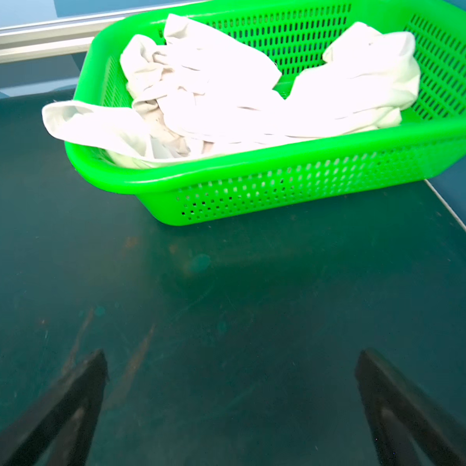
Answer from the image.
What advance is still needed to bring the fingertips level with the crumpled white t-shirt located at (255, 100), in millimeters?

about 265mm

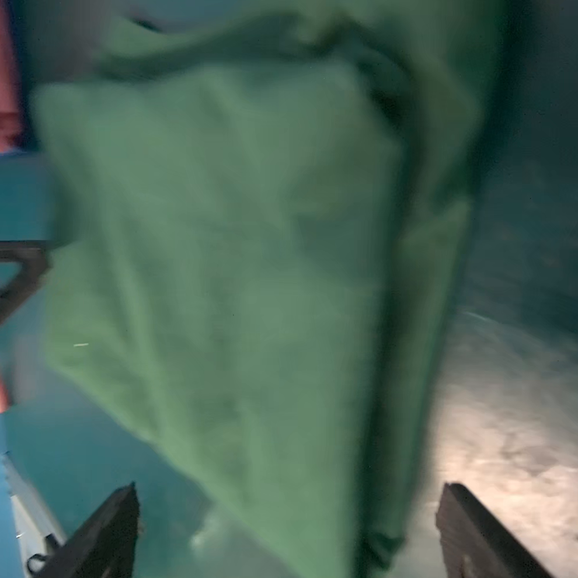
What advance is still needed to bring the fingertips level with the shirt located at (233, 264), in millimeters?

about 81mm

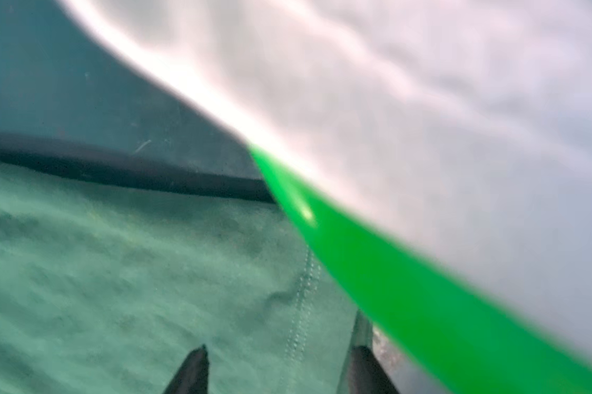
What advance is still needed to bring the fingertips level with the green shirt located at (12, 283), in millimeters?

about 92mm

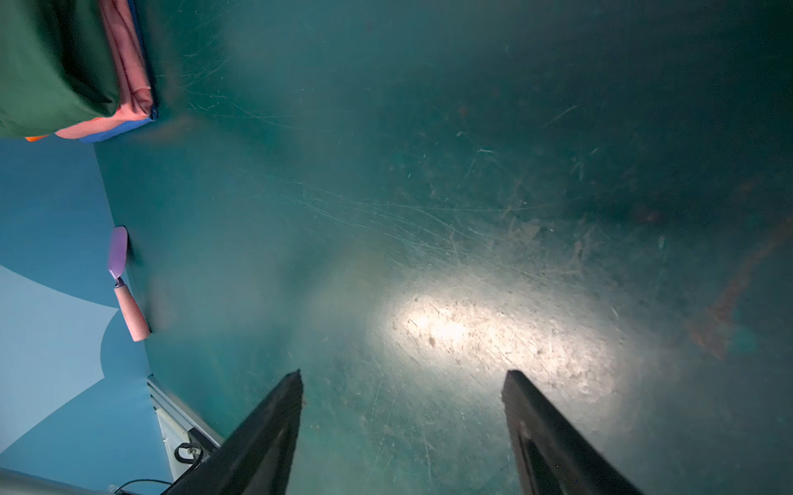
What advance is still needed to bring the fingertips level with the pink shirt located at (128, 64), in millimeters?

about 289mm

